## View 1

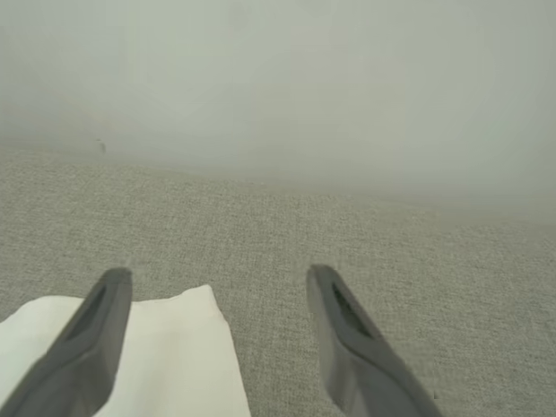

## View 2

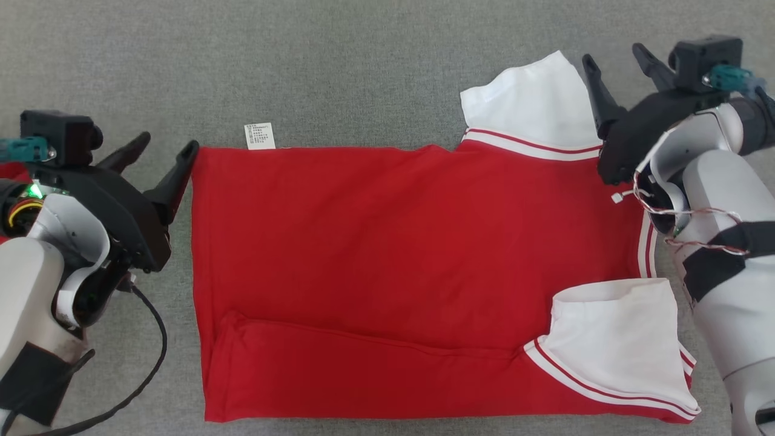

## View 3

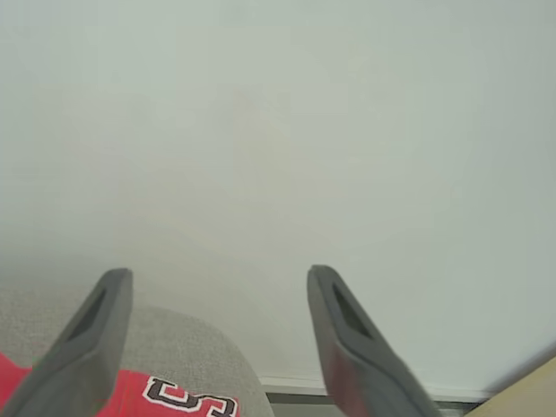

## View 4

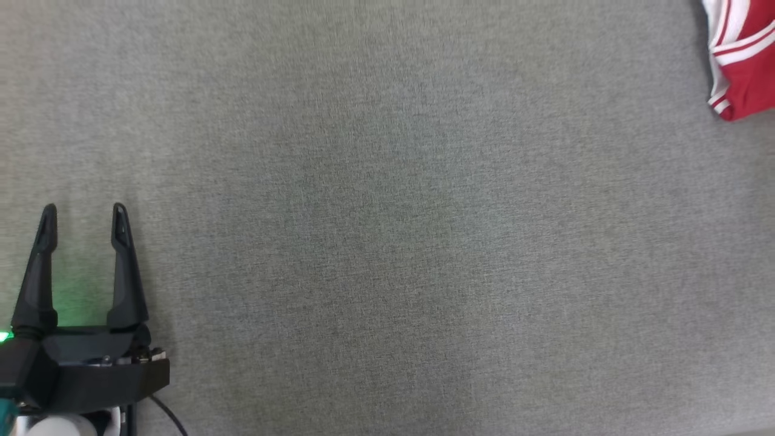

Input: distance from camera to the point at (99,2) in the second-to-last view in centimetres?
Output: Around 28.8 cm
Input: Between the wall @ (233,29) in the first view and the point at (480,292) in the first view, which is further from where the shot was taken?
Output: The wall @ (233,29) in the first view
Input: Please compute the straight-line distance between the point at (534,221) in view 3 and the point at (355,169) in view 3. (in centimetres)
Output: Around 25.9 cm
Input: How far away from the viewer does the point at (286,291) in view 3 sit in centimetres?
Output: Around 49.3 cm
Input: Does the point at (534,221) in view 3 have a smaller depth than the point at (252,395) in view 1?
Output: No
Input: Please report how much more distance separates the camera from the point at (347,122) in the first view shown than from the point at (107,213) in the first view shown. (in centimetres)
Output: Around 17.0 cm
